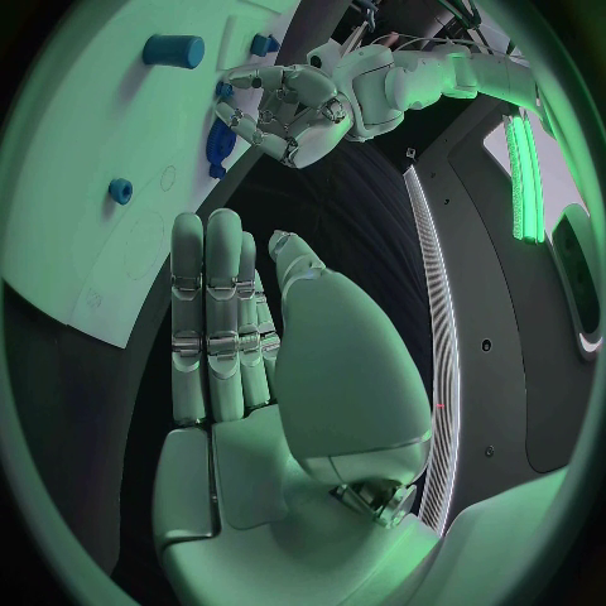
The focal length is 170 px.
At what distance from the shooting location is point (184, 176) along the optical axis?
15.9 centimetres

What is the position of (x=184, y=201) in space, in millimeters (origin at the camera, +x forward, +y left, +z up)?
(187, 155, 112)

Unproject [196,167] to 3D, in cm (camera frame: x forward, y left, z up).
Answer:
(17.4, 13.5, 14.4)

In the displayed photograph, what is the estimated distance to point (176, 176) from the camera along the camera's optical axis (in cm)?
14.2

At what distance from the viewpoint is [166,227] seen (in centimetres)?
16.7

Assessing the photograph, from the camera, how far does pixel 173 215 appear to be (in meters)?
0.174

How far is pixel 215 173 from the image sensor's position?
218 millimetres

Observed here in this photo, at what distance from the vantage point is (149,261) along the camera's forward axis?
0.511 feet

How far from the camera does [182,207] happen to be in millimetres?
187

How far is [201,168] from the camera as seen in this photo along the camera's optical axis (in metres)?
0.187

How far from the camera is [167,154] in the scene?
0.111 metres
